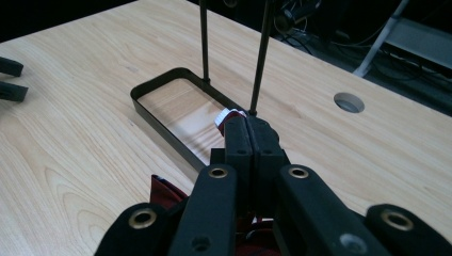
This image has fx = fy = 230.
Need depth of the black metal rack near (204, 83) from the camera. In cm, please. Looks like 34.9 cm.
